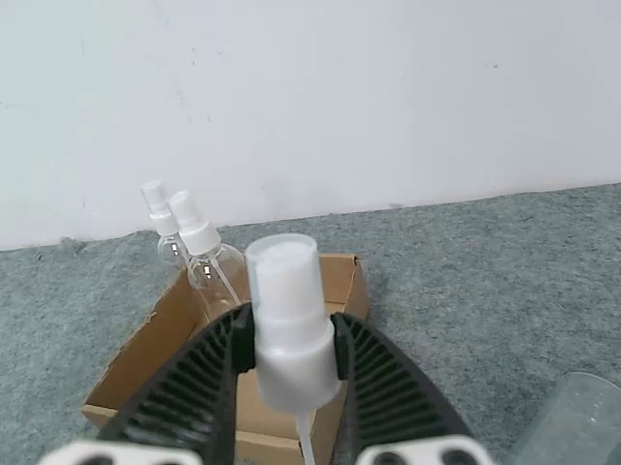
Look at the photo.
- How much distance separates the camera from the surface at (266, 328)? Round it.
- 12 cm
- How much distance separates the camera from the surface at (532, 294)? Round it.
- 41 cm
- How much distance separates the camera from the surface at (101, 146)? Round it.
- 60 cm
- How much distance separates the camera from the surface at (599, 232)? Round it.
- 46 cm
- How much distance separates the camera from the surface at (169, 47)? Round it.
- 50 cm
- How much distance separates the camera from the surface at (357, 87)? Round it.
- 51 cm
